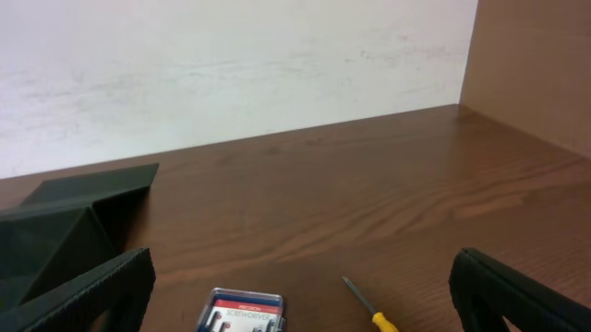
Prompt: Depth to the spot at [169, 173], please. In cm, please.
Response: Roughly 51.8 centimeters

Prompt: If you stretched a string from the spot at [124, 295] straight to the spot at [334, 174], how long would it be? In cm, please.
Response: Roughly 41.3 centimeters

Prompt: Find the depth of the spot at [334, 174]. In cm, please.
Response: Roughly 47.3 centimeters

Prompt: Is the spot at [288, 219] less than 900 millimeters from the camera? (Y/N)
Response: Y

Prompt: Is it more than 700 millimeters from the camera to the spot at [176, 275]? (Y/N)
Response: N

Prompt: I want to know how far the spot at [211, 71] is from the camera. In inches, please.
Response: Roughly 21.1 inches

